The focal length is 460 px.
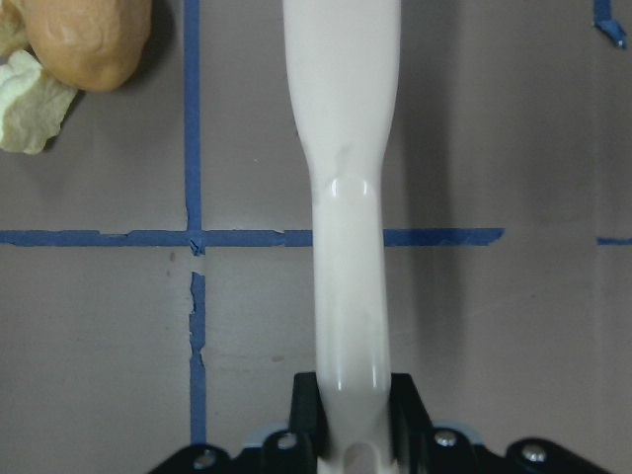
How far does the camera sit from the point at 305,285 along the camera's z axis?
0.276m

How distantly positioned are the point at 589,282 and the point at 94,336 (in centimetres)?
29.8

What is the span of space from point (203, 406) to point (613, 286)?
0.250 metres

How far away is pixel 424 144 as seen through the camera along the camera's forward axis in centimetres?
27.0

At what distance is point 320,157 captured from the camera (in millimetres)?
145

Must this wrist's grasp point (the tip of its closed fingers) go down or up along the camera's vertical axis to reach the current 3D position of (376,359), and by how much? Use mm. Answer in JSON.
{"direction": "up", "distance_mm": 21}

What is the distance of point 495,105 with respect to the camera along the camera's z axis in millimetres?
266

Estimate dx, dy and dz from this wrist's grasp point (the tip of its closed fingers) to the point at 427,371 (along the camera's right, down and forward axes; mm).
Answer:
(52, 21, 109)

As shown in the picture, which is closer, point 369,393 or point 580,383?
point 369,393

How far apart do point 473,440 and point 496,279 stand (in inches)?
6.68

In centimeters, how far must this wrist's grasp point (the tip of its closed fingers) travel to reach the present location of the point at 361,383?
2.9

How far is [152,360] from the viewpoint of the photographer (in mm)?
285

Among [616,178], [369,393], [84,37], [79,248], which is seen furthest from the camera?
[79,248]

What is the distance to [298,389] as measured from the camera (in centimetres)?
13.7

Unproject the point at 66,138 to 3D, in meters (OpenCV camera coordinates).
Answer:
(-0.160, -0.062, 0.291)

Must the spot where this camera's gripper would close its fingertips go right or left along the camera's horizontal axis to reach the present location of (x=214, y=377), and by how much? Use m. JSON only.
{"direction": "left", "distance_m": 0.075}

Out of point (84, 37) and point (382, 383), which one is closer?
point (382, 383)

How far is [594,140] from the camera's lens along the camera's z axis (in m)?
0.261

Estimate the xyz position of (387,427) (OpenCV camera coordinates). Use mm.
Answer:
(20, 54, 129)

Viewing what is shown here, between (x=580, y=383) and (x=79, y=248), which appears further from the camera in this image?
(x=79, y=248)

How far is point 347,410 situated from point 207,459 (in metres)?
0.044

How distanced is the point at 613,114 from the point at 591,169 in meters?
0.034

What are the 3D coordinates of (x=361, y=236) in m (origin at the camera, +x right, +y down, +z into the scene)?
(0.013, 0.000, 0.141)

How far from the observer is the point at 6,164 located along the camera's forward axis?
29.5cm

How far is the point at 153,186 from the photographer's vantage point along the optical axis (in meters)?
0.285

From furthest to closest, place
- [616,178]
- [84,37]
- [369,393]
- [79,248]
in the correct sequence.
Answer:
[79,248] → [616,178] → [84,37] → [369,393]

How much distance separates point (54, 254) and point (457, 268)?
0.250 metres
